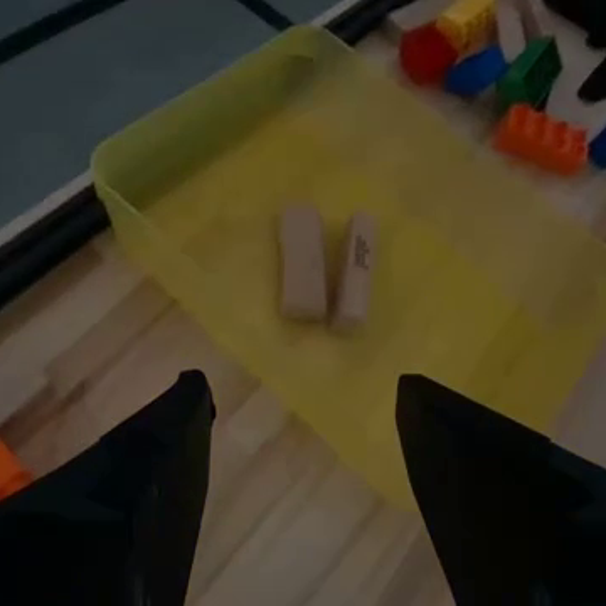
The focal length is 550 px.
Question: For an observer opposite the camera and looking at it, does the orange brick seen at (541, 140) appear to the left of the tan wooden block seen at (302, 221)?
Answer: yes

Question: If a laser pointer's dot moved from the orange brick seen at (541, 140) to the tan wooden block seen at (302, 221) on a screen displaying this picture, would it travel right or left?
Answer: left

